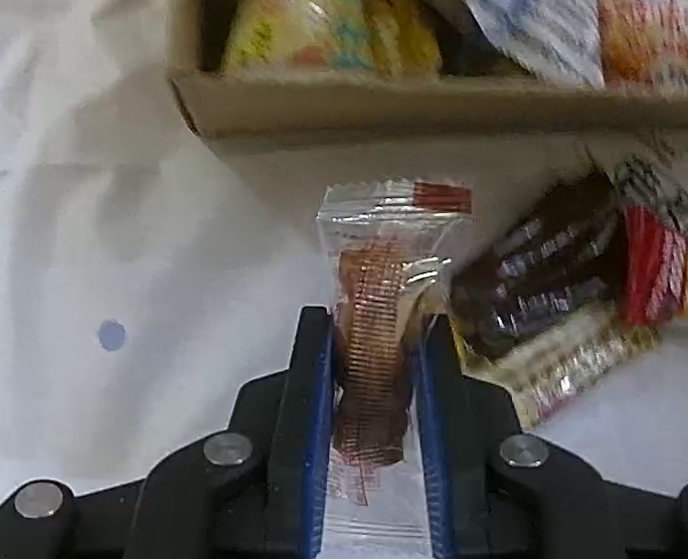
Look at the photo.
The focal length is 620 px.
### Is the point at (387, 132) in excess of 100 mm from the lens? (yes/no)
yes

### Taking 500 mm as the threshold, is the point at (79, 154) beyond it from the camera? (yes/no)
no

### Which has more distance from the camera: the point at (556, 119) or the point at (248, 56)? Tell me briefly.
Farther: the point at (556, 119)

